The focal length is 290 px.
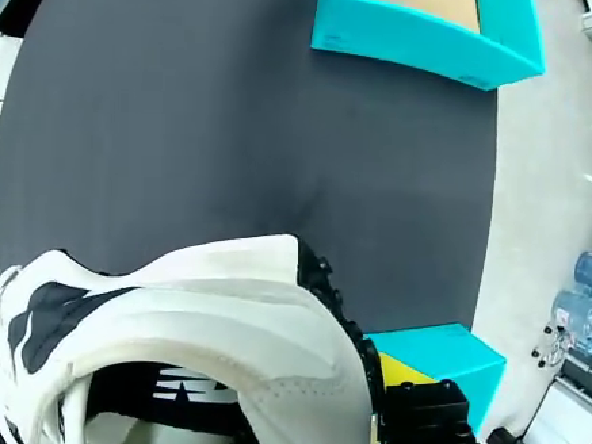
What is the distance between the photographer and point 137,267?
0.368 metres

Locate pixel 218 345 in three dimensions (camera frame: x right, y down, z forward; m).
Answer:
(-0.021, 0.031, 0.067)

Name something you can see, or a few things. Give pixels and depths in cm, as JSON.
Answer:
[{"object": "heel collar", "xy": [214, 352], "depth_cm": 6.6}]

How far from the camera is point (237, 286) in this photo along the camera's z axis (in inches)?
3.88

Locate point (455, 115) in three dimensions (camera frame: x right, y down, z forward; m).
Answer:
(0.240, -0.176, 0.375)

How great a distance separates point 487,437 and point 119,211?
2895mm

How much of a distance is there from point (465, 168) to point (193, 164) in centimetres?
40.2

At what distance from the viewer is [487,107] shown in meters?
0.376

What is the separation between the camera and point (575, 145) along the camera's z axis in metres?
1.240

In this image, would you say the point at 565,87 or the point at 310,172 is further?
the point at 565,87

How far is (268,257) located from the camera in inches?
4.72

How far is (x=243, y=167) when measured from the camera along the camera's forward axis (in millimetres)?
364

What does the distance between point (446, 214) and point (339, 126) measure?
0.211m

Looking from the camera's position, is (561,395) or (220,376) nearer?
(220,376)

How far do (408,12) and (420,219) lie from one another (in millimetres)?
289

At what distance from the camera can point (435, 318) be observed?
41.8cm

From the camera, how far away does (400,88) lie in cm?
36.4

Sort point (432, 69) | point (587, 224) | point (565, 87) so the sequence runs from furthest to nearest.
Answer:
point (587, 224) → point (565, 87) → point (432, 69)
